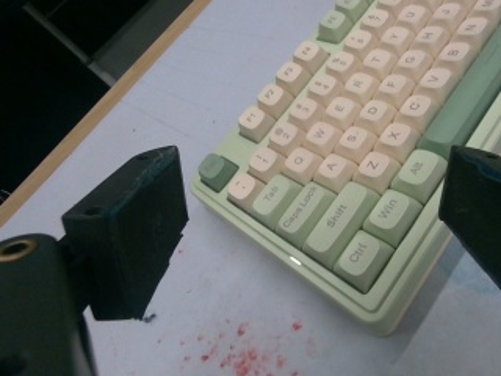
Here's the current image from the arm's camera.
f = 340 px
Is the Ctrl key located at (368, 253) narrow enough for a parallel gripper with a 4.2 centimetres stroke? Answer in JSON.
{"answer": true}

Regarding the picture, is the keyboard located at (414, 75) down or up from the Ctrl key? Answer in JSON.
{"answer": "up"}

